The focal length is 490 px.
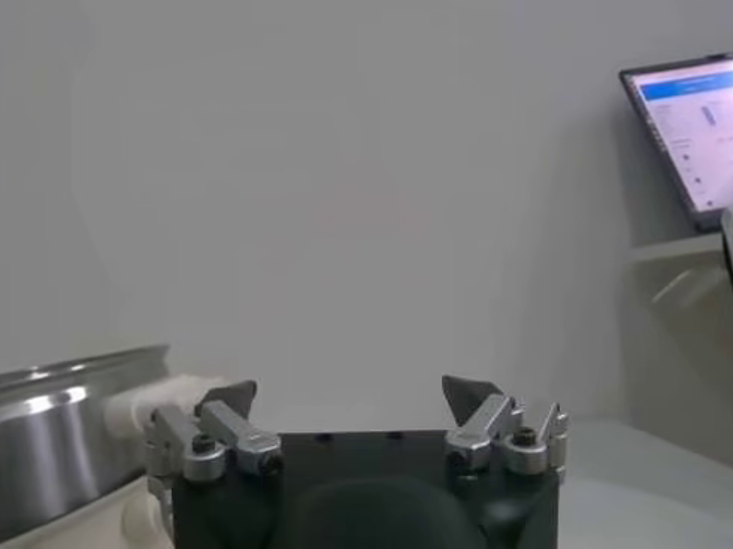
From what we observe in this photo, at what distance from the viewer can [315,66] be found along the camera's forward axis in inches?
26.24

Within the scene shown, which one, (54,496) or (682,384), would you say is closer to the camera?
(54,496)

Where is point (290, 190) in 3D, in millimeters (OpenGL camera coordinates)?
(-104, 114, -663)

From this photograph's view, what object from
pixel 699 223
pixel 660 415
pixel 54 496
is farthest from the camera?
pixel 660 415

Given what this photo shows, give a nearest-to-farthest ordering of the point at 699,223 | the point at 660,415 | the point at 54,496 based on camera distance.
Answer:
the point at 54,496
the point at 699,223
the point at 660,415

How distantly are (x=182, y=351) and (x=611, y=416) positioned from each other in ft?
1.925

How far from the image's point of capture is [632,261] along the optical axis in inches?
27.33

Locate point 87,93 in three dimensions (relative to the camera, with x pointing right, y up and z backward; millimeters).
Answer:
(-378, 246, -644)

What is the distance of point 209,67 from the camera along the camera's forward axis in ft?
2.138

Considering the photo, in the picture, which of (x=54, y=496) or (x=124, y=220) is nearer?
(x=54, y=496)

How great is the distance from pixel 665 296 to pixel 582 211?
0.490ft

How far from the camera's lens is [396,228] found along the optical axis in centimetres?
66.8

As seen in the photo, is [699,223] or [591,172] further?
[591,172]

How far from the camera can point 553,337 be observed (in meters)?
0.677

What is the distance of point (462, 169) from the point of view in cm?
68.0

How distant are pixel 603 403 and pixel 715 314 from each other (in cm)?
19.6

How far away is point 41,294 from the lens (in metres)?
0.641

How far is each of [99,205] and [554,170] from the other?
0.626m

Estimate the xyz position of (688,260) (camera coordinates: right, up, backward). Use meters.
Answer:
(0.382, 0.017, -0.603)

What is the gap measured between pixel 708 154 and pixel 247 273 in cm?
60.5

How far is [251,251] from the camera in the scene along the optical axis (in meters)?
0.661

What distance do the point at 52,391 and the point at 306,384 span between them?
0.418 metres

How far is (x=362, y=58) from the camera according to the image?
0.673 m
